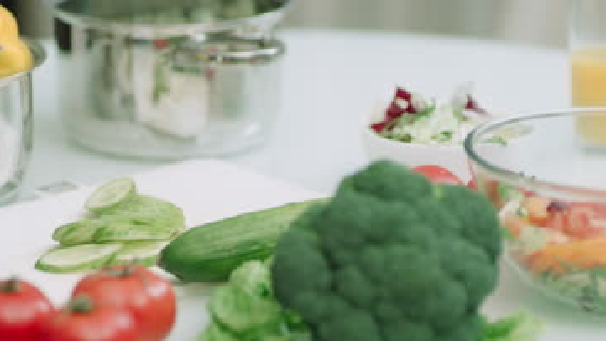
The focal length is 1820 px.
**Question:** Which is further into the scene, the broccoli floret at 391,272 or the sliced cucumber pile at 114,230? Return JSON.
**Answer:** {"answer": "sliced cucumber pile"}

**Question:** Give me a length estimate for the red tomato at 135,299. (in m) Return JSON.
**Answer:** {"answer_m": 0.07}

**Question:** How wide is the green cucumber at 229,242 from the gripper's point of view, in m? Return JSON.
**Answer:** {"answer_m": 0.04}

**Question:** Of the white bowl of salad at 423,130 and the red tomato at 135,299, which sits deeper in the scene? Return JSON.
**Answer:** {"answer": "white bowl of salad"}

